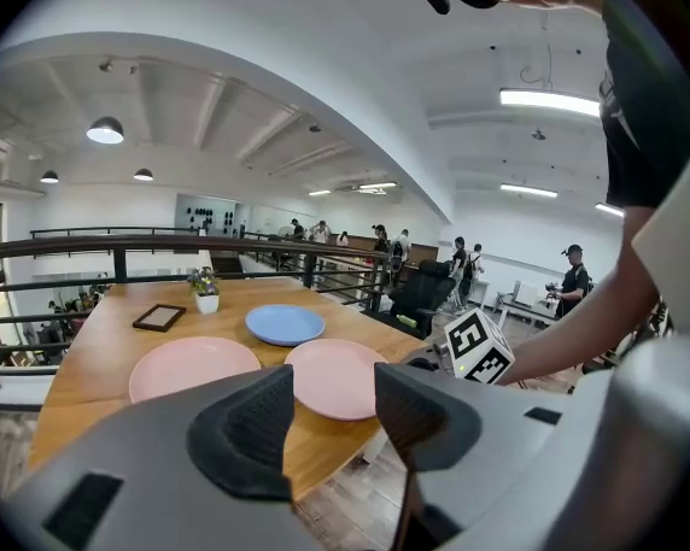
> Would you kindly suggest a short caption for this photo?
Gripper above a table set with plates
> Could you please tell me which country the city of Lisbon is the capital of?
Portugal
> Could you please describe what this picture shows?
A gripper reaches over a wooden table holding pink and blue plates, a small potted plant and a dark frame, with people working in a large white room behind it.
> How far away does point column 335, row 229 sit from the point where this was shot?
About 6.15 m.
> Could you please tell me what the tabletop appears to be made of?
The tabletop appears to be made of wood.
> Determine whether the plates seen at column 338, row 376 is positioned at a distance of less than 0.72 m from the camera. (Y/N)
Y.
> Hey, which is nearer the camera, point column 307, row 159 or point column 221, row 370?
Point column 221, row 370.
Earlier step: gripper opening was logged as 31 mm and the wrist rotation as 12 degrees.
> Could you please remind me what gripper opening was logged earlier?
The gripper opening was logged as 31 mm.
